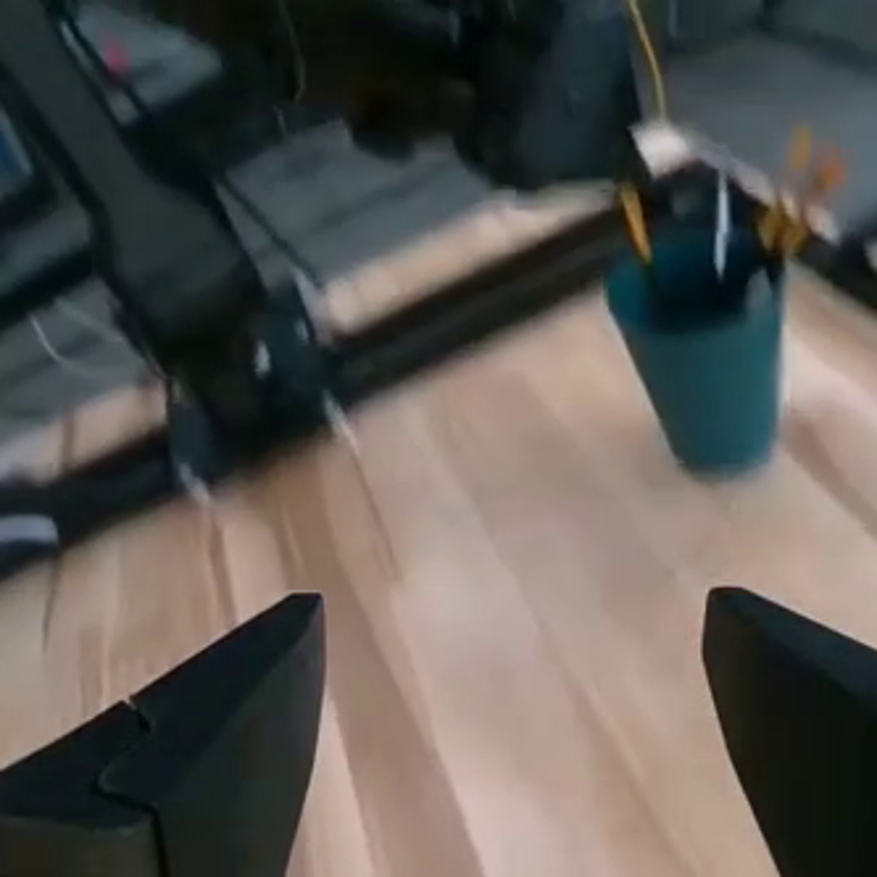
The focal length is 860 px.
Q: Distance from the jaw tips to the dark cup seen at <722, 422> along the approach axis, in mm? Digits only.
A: 300
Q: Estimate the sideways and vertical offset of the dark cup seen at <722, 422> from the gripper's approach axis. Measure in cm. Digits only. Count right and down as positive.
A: 12.2, 6.7
